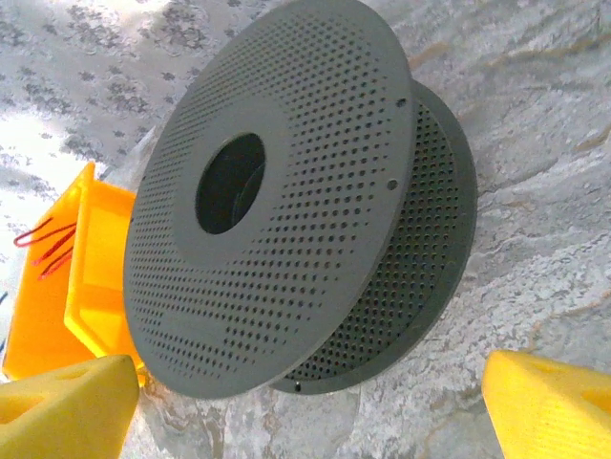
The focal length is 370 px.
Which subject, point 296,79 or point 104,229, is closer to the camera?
point 296,79

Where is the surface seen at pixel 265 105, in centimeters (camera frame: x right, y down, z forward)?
(-2.0, -6.0, 18.0)

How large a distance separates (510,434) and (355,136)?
99 millimetres

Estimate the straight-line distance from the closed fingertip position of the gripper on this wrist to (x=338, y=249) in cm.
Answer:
4.4

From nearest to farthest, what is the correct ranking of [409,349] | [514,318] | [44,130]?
[514,318] → [409,349] → [44,130]

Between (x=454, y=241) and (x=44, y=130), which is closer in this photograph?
(x=454, y=241)

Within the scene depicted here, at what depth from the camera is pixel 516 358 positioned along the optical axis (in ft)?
0.276

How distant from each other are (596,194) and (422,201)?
0.069 m

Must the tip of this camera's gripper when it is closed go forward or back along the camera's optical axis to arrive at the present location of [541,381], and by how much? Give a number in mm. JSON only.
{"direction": "back", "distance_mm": 20}

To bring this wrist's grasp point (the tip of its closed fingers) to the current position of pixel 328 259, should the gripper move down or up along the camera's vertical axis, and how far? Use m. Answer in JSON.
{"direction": "up", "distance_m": 0.025}

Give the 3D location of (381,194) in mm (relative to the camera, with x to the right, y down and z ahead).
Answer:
(24, -11, 120)

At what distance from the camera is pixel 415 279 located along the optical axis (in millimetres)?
173

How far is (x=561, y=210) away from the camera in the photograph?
14.5cm

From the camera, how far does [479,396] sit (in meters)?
0.145

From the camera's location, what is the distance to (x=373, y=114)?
133 mm

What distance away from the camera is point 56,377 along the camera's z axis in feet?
0.257

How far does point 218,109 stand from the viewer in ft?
0.689

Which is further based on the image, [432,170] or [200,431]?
[200,431]

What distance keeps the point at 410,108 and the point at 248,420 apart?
0.629 feet

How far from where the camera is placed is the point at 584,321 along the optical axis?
13.0 centimetres

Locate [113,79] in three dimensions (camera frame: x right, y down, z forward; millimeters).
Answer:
(-221, -171, 421)

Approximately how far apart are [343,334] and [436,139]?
10.9 cm

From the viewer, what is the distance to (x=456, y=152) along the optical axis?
17.8 cm

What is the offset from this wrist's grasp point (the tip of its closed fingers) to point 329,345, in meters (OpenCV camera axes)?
(0.011, 0.025, 0.100)

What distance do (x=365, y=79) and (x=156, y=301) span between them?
0.484 feet

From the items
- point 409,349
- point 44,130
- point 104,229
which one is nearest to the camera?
point 409,349

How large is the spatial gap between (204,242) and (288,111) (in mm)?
74
